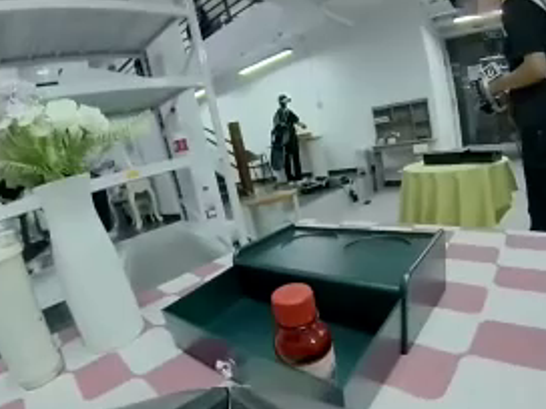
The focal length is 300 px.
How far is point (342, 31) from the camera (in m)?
4.12
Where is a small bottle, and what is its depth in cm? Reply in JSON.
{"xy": [304, 343], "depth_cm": 20.5}
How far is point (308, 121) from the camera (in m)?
5.03
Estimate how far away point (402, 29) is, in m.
3.54
